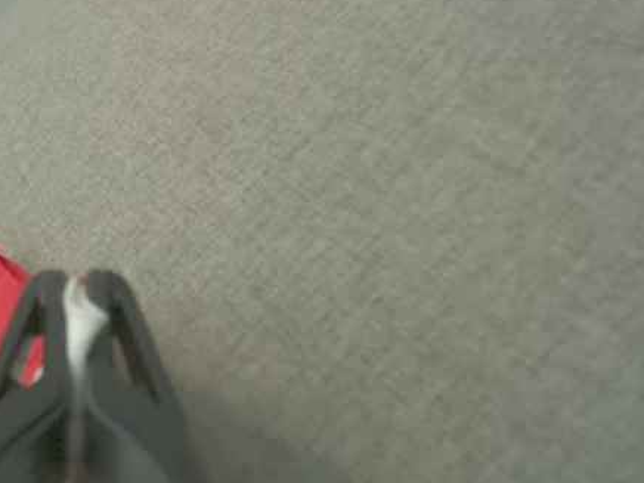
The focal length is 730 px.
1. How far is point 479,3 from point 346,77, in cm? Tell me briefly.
Around 3 centimetres, point to point.
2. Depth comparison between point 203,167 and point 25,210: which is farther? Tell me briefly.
The farther one is point 25,210.
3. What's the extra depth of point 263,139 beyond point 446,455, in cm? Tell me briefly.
Point 263,139 sits 6 centimetres further back.
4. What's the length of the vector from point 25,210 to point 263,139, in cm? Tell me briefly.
Close to 9 centimetres.
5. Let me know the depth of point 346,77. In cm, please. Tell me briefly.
Around 18 centimetres.
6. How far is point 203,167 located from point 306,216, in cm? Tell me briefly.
About 4 centimetres.
